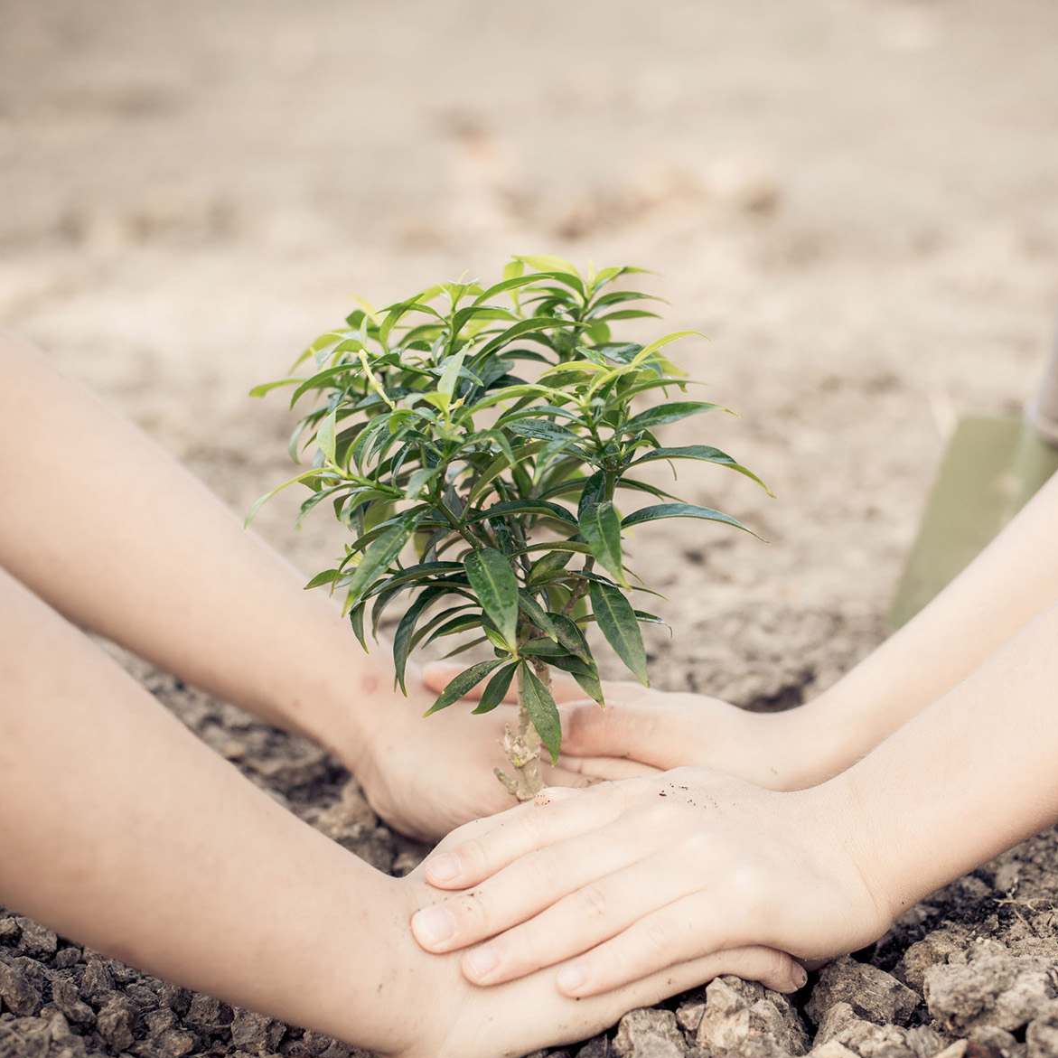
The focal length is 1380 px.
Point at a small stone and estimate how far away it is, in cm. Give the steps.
Location: (862, 994)
Opposite edges: (815, 986), (921, 1002)
Span in pixels = sqrt((921 - 815)^2 + (1002 - 986)^2) = 107 px
True span ≈ 3.0 cm
Distance from the camera = focal length * true span / span in pixels = 1380 * 3.0 / 107 = 38.7 cm
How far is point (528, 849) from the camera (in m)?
0.400
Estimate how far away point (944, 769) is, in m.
0.387
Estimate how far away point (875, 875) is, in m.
0.388
